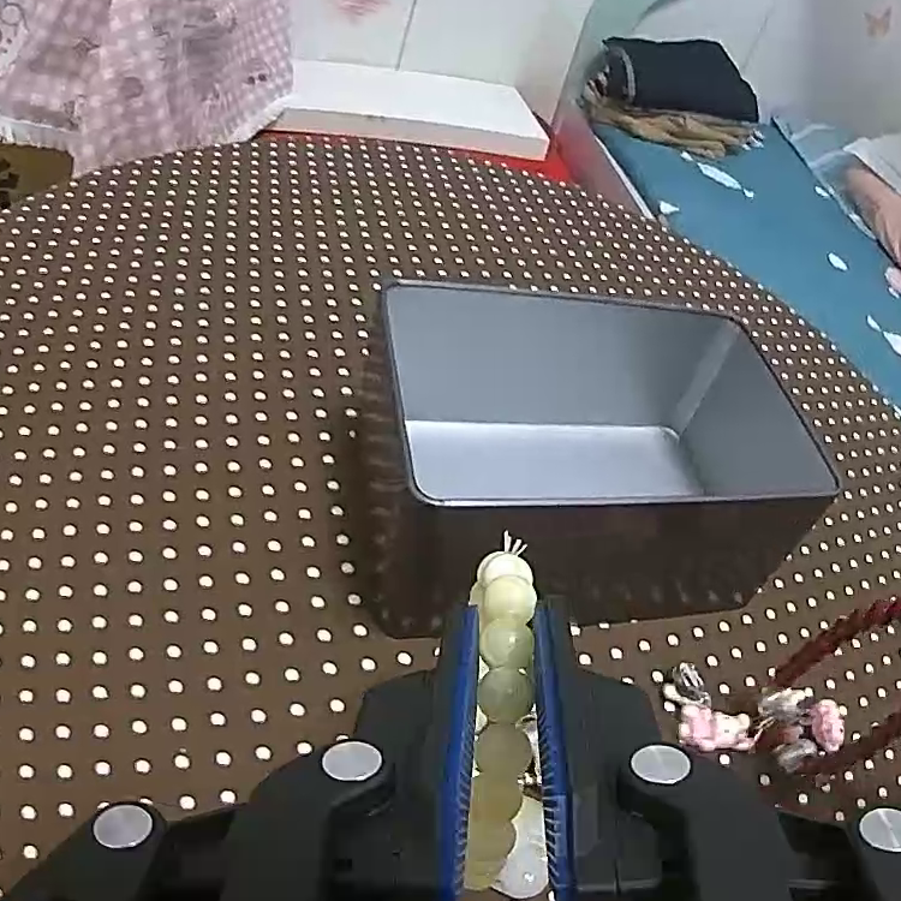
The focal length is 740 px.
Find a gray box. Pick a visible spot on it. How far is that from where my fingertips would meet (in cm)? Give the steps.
Where the fingertips would meet: at (510, 627), depth: about 13.1 cm
Gray box: at (631, 439), depth: about 32.1 cm
Ahead = object depth - fingertip depth = 32.1 - 13.1 = 19.0 cm
Right of the fingertips: about 5.2 cm
Down from the fingertips: about -3.3 cm
Straight-line distance = sqrt(ahead^2 + right^2 + down^2) = sqrt(19.0^2 + 5.2^2 + (-3.3)^2) = 20.0 cm
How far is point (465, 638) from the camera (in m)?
0.11
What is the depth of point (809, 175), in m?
1.58
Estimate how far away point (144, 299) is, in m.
0.31
